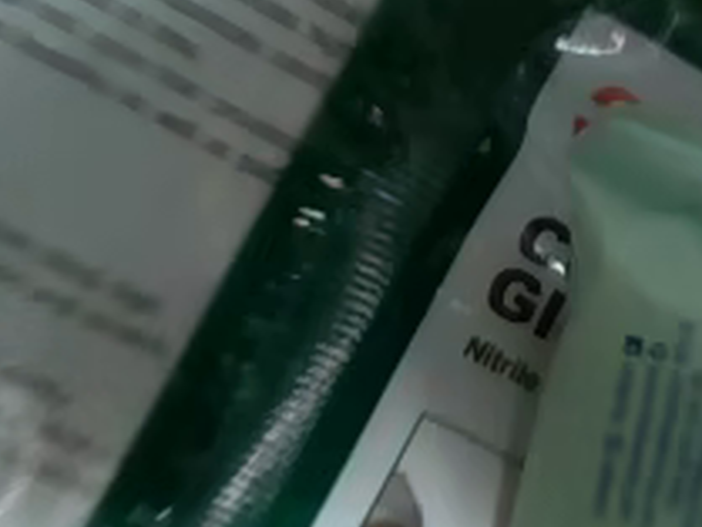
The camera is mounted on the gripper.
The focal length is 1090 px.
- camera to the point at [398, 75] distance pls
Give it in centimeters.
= 10.6
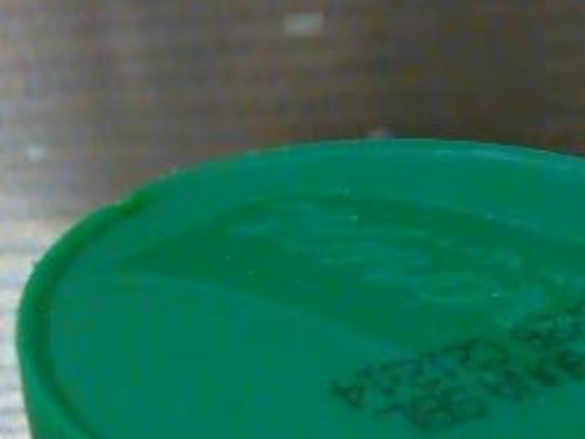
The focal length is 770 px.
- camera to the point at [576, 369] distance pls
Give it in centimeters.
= 6.3
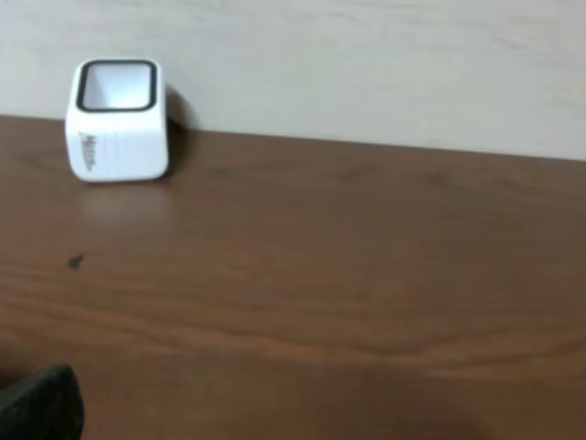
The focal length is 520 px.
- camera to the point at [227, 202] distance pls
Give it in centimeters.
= 48.2
